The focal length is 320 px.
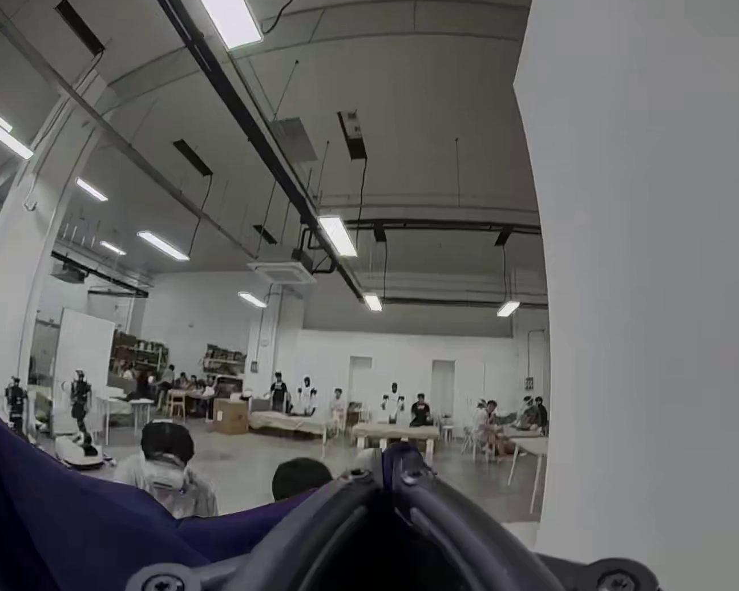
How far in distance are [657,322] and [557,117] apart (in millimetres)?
885

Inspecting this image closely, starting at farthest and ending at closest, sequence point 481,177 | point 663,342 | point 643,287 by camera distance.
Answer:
point 481,177 > point 643,287 > point 663,342

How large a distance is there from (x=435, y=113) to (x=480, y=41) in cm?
144.0

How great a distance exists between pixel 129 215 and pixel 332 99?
6.449 meters

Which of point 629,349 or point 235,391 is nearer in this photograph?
point 629,349

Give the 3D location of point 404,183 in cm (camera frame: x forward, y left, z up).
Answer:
(623.3, -68.4, 223.4)

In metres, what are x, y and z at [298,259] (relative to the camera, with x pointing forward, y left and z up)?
(5.452, 1.218, 0.622)

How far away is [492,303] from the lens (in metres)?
8.191

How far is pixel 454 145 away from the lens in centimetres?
506.7

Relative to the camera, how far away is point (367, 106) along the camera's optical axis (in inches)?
175.24

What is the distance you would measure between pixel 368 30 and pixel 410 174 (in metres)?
3.075

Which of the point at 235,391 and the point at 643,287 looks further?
the point at 235,391

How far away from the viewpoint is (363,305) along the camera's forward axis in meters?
8.920

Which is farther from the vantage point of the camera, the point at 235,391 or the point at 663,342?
the point at 235,391

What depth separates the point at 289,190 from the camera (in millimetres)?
3777

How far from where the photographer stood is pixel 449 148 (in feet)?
16.912

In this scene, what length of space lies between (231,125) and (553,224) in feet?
18.014

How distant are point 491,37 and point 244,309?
8697 millimetres

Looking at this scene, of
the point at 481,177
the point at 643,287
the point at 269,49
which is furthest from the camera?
the point at 481,177

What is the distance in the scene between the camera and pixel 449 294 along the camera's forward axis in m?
9.073

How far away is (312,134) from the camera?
16.743 ft

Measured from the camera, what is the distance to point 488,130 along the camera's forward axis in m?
4.594

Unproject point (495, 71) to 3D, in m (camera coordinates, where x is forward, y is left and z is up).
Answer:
(3.505, -1.626, 3.055)
